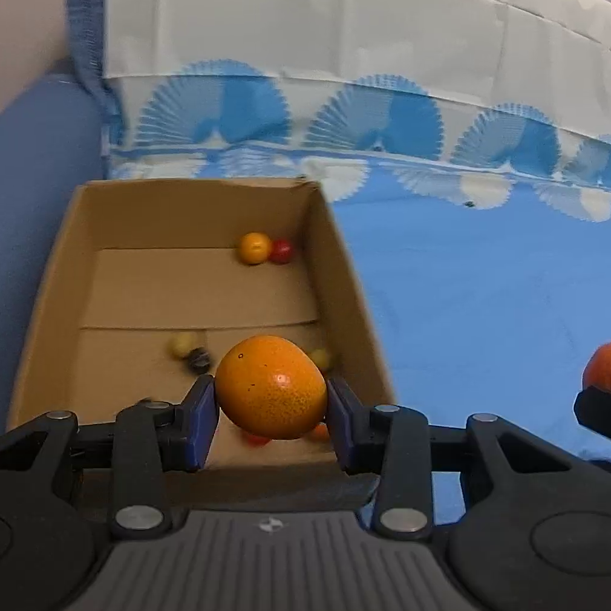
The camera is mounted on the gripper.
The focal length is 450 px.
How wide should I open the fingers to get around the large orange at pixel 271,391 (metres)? Best guess: 0.036 metres.
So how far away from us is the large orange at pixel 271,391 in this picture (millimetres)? 132 millimetres.
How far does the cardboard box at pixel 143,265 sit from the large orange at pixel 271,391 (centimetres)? approx 44.3 centimetres
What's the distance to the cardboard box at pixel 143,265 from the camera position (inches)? 21.3 inches or so.
